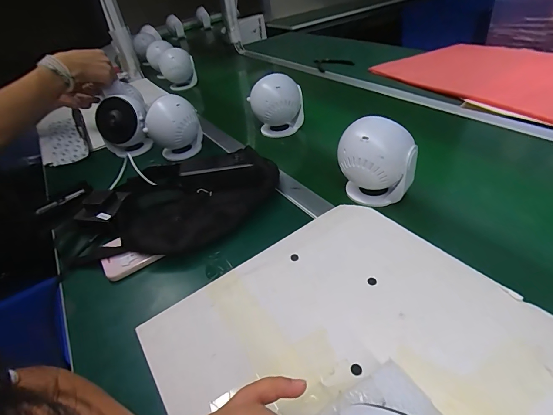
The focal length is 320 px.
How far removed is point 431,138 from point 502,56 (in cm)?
28.4

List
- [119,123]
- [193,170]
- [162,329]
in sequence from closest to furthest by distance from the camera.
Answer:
1. [162,329]
2. [193,170]
3. [119,123]

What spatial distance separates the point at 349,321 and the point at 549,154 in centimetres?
101.7

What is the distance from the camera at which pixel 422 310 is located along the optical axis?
1.146 ft

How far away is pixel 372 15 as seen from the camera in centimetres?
207.8

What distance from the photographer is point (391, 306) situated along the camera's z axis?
35.8 centimetres

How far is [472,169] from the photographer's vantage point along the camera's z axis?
1110 mm

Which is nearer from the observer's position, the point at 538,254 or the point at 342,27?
the point at 538,254

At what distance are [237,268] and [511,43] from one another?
106.3 centimetres

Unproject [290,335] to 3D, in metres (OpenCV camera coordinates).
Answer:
(0.015, 0.136, 0.347)

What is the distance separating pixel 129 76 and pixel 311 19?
1.100 m

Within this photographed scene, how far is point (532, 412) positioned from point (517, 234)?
1078 mm

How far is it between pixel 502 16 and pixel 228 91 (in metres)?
0.894

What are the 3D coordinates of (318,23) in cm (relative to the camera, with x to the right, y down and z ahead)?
(23.7, -104.9, 185.2)

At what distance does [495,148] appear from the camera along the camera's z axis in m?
1.043

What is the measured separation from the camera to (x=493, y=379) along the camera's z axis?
11.27 inches

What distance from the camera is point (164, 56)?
105.5 cm

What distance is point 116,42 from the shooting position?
121.3cm

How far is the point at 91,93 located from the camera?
30.36 inches

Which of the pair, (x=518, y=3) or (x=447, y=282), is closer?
(x=447, y=282)

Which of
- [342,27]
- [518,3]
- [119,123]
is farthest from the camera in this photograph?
[342,27]

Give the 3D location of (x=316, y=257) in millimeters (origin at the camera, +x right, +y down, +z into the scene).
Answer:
(52, 65, 426)

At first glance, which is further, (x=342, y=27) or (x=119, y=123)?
(x=342, y=27)
